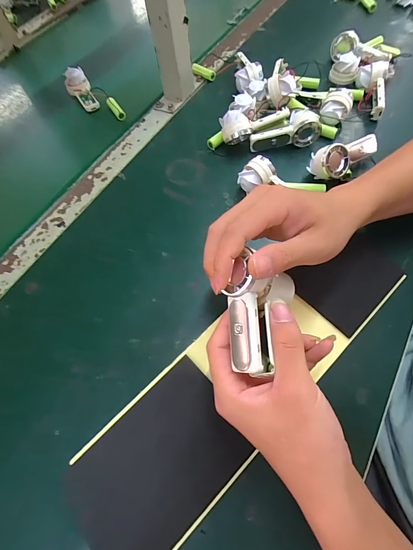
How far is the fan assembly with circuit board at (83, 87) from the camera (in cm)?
49.0
